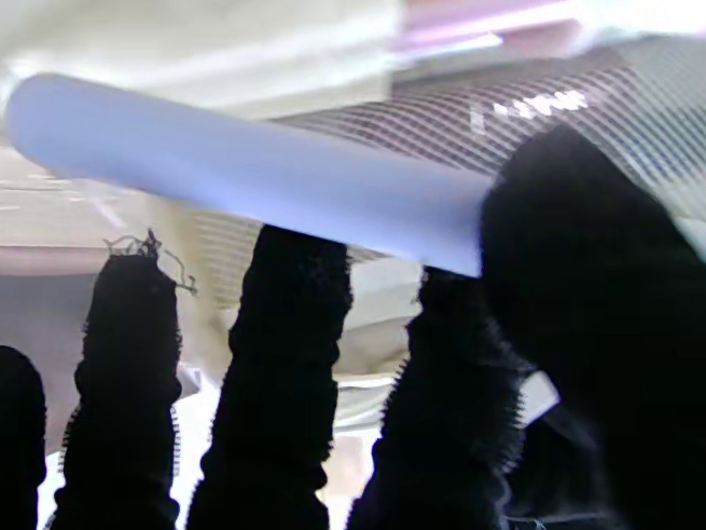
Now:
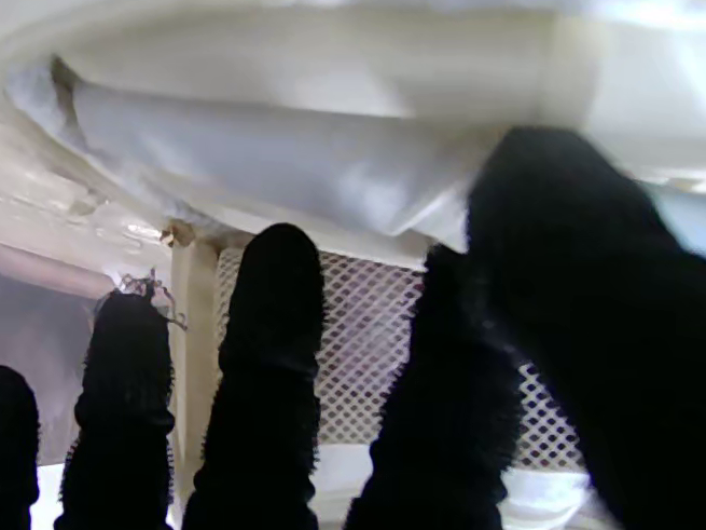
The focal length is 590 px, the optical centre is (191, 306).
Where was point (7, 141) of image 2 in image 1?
out of view
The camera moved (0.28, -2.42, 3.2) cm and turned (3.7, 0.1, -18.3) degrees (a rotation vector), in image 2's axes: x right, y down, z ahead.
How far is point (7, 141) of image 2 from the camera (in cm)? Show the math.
Same point in image 1: out of view, so can't triangulate
Estimated depth: about 20.0 cm
